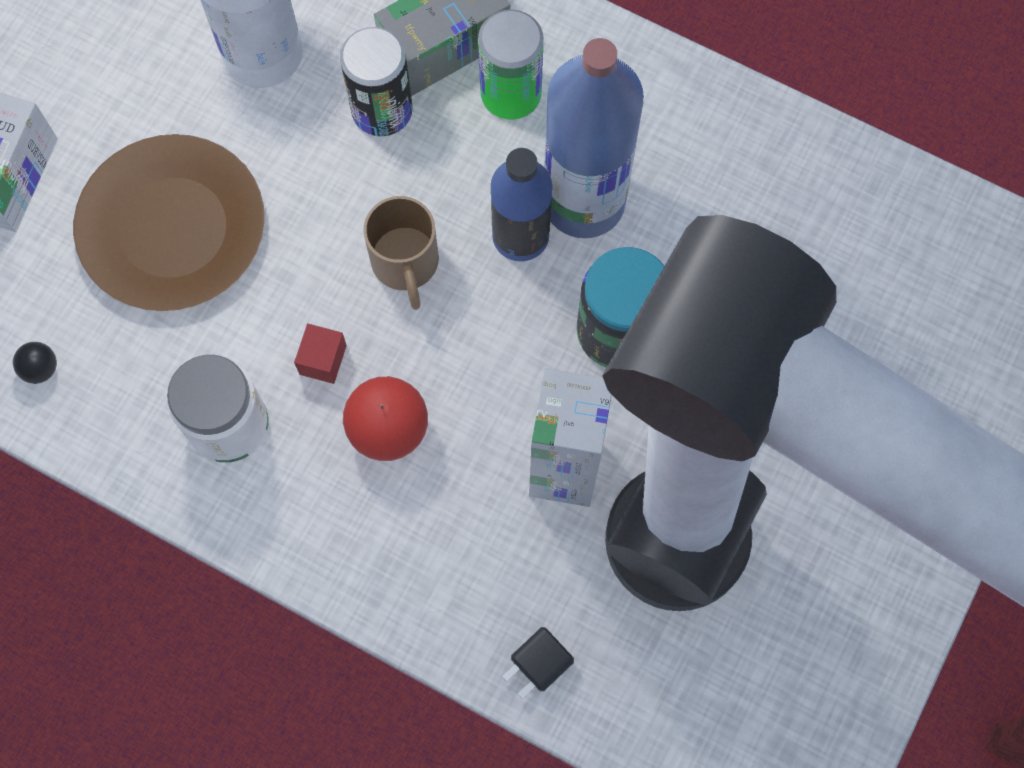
I want to know how far point <258, 482> is from the mug at <399, 240>. Round it.
=> 1 ft
Determine whether the bottle at <521, 206> is positioned at a distance of less than 2 ft from the camera.
=> No
Please compute the straight-line distance between the can at <510, 64> and the ball at <34, 362>. Round it.
=> 2 ft
